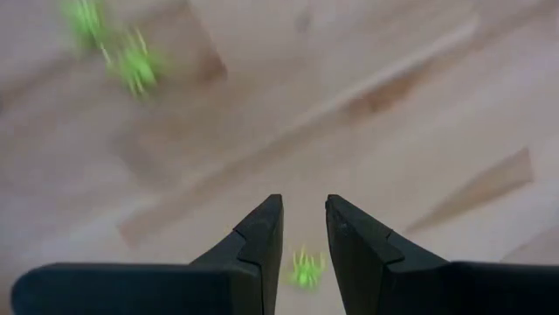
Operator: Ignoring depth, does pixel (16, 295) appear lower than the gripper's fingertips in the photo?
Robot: yes
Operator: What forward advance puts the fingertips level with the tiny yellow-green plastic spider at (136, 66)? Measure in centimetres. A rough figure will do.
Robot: 5 cm
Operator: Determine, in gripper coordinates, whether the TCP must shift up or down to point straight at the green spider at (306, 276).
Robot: down
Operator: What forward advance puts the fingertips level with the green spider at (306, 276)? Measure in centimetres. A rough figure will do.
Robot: 6 cm
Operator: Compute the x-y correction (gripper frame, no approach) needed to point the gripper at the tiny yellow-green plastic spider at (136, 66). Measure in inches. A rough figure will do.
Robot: left by 3 in, then up by 2 in
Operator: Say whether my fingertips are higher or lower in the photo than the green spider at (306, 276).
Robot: higher
